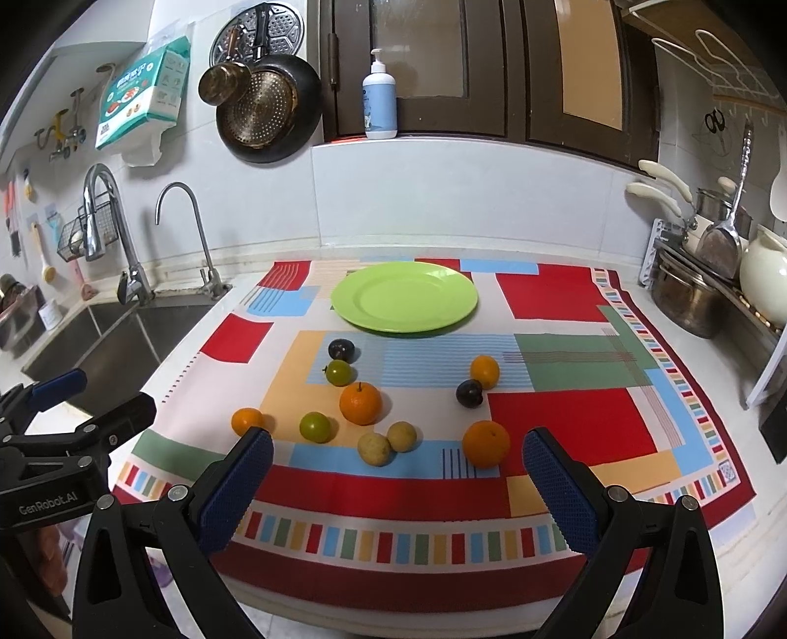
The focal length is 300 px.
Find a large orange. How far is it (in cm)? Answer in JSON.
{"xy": [485, 442], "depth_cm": 21.8}
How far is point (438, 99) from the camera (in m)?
0.44
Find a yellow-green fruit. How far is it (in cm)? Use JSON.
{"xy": [403, 435], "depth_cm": 24.2}
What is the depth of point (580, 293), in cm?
47.7
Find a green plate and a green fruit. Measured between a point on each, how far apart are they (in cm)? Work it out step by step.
Green plate: at (392, 296), depth ≈ 46.4 cm
Green fruit: at (315, 426), depth ≈ 25.0 cm
Gap in the image plane ≈ 15.6 cm
Depth gap = 46.4 − 25.0 = 21.4 cm
Distance = √(gap in the image plane² + depth gap²) = √(15.6² + 21.4²) = 26.5 cm
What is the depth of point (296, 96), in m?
0.36
